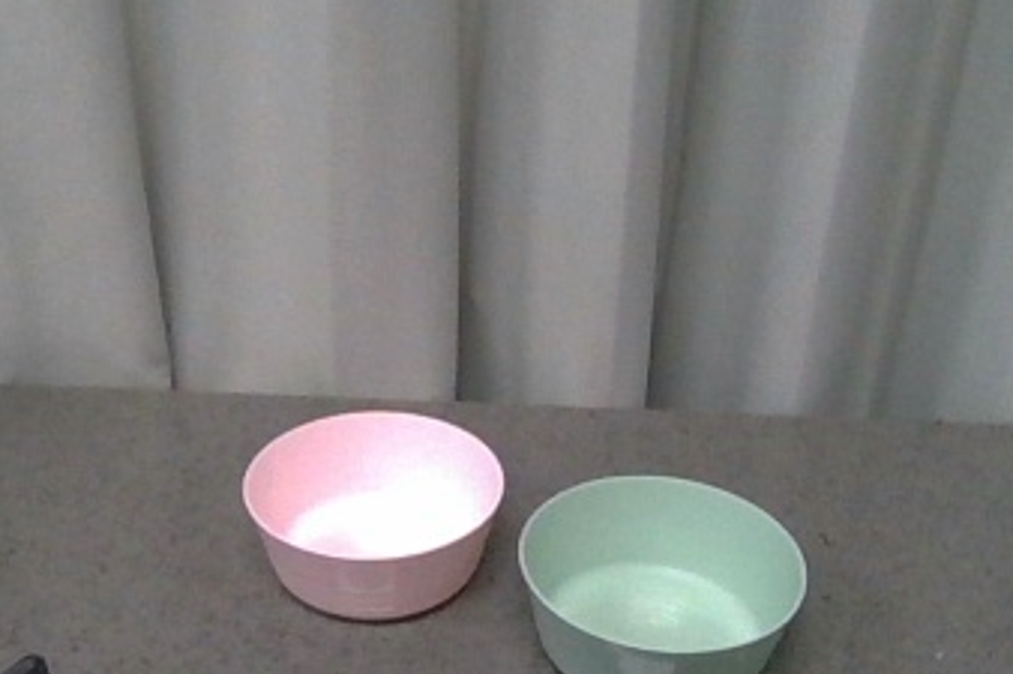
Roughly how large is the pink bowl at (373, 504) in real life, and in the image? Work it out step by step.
Physical size ≈ 11.3 cm
Edge pixels: (253, 515), (493, 515)
Size in the image = 493 − 253 = 240 px
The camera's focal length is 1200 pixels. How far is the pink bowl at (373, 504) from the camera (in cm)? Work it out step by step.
Depth = focal length × physical size / size in the image = 1200 × 11.3 / 240 = 56.5 cm
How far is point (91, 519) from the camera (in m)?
0.604
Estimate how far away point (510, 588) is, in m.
0.553
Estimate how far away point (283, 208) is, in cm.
65.5
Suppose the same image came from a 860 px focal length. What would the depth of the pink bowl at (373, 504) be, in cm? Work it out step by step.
Depth = focal length × physical size / size in the image = 860 × 11.3 / 240 = 40.5 cm
